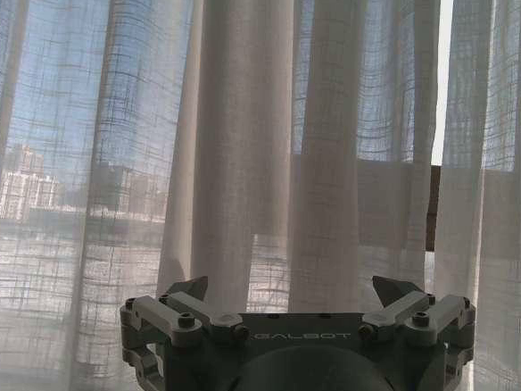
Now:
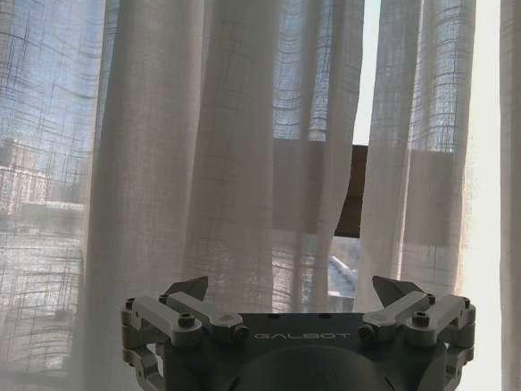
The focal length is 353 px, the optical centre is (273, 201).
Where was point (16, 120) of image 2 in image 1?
[131, 149]
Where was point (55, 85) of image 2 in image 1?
[158, 115]
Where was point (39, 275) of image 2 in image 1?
[146, 286]
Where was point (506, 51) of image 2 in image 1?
out of view
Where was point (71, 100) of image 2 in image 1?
[169, 128]
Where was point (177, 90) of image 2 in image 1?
[264, 119]
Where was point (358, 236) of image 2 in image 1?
[433, 250]
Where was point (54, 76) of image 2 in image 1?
[157, 107]
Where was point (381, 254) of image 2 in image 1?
[457, 267]
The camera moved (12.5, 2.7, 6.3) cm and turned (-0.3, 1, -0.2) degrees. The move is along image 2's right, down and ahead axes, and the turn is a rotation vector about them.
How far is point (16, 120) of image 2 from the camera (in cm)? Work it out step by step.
Match in image 1: (131, 149)
Lens distortion: small
Corrected for the turn = (131, 149) rotated by (0.3, -1, 0.2) degrees = (124, 146)
Shift in x = 124 − 16 = 108 px
Pixels from centre = 124 − 273 = -149 px
Depth = (focal length × move right − pixels from centre × move ahead) ÷ shift = (353 × 12.5 − (-149) × 6.3) ÷ 108 = (4412.5 − (-938.7)) ÷ 108 = 5351.2 ÷ 108 = 49.5 cm
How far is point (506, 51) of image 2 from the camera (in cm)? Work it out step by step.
Match in image 1: out of view, so can't triangulate
Depth ≈ 42.2 cm
